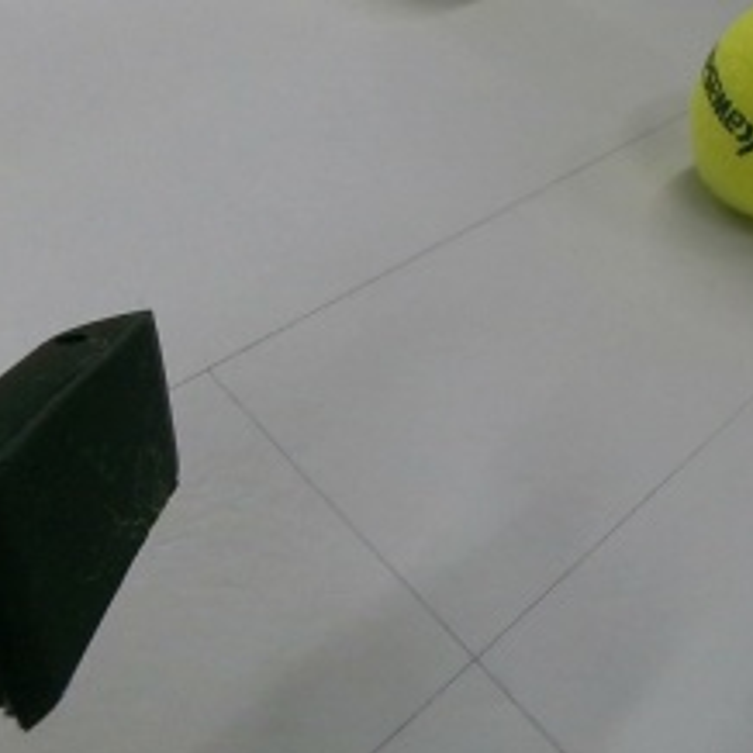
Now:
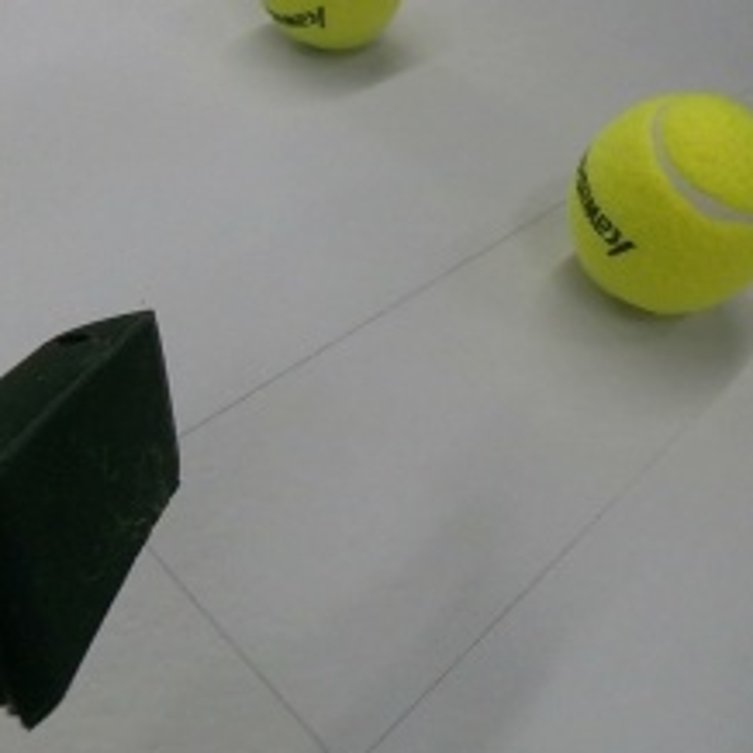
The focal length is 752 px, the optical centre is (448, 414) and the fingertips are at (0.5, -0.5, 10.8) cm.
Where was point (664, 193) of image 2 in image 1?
out of view
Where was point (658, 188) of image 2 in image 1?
out of view
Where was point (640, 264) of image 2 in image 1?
out of view
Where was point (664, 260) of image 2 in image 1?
out of view
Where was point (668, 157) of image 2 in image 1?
out of view
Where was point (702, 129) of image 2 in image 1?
out of view
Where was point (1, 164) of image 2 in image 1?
[99, 68]
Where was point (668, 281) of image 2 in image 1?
out of view
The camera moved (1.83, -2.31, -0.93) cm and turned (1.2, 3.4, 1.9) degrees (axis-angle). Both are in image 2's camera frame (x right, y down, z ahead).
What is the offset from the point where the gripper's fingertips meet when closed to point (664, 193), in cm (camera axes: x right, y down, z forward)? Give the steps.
Same point in image 1: out of view, so can't triangulate
Depth by eye: about 20.7 cm
Right of the camera = (x - centre x) * depth / focal length = (664 - 448) * 20.7 / 752 = 5.9 cm
Down from the camera = (y - centre y) * depth / focal length = (193 - 414) * 20.7 / 752 = -6.1 cm
Offset = (right, down, depth) - fingertips = (5.9, -6.1, 20.7) - (0.5, -0.5, 10.8) = (5.4, -5.6, 9.9) cm
Between the fingers? no
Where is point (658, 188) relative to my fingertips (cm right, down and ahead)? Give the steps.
Same point in image 1: out of view, so can't triangulate
Depth by eye: about 20.8 cm
Right of the camera = (x - centre x) * depth / focal length = (658 - 448) * 20.8 / 752 = 5.8 cm
Down from the camera = (y - centre y) * depth / focal length = (188 - 414) * 20.8 / 752 = -6.3 cm
Offset = (right, down, depth) - fingertips = (5.8, -6.3, 20.8) - (0.5, -0.5, 10.8) = (5.3, -5.8, 10.0) cm
Between the fingers? no
